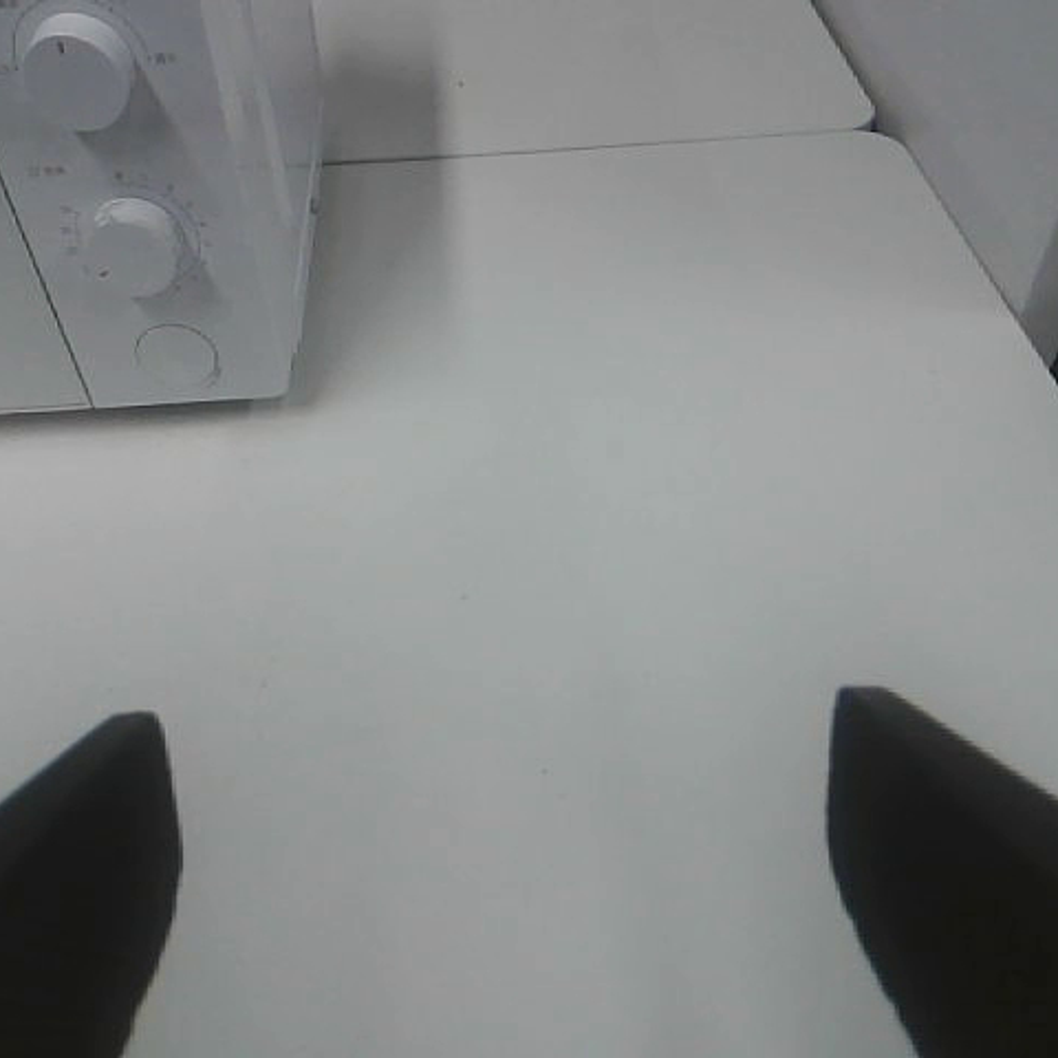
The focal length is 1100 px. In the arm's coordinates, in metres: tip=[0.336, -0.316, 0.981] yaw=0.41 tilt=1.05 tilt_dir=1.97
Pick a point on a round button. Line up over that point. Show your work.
Round button: pixel (78, 60)
Going straight down, the gripper lands: below the image
Gap right in the image ≈ -0.135 m
Gap up in the image ≈ 0.313 m
Image right, in the arm's axes = (cos(yaw), sin(yaw)) = (cos(0.41), sin(0.41)) = (0.917, 0.399)
Image up, in the arm's axes = (-sin(yaw), cos(yaw)) = (-0.399, 0.917)
Move = gap right × image right + gap up × image up = -0.135 × (0.917, 0.399) + 0.313 × (-0.399, 0.917) = (-0.249, 0.233) m
New position = tip + move = (0.336, -0.316) + (-0.249, 0.233) = (0.087, -0.083) m
Distance to move = √((-0.249)² + 0.233²) = 0.341 m
Already lined up (within 0.02 m)? 0.341 ≥ 0.02, so no
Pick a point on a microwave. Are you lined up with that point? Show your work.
Microwave: pixel (49, 199)
Going straight down, the gripper lands: below the image
Gap right in the image ≈ -0.165 m
Gap up in the image ≈ 0.321 m
Image right, in the arm's axes = (cos(yaw), sin(yaw)) = (cos(0.41), sin(0.41)) = (0.917, 0.399)
Image up, in the arm's axes = (-sin(yaw), cos(yaw)) = (-0.399, 0.917)
Move = gap right × image right + gap up × image up = -0.165 × (0.917, 0.399) + 0.321 × (-0.399, 0.917) = (-0.279, 0.229) m
New position = tip + move = (0.336, -0.316) + (-0.279, 0.229) = (0.057, -0.087) m
Distance to move = √((-0.279)² + 0.229²) = 0.361 m
Lined up (within 0.02 m)? 0.361 ≥ 0.02, so no
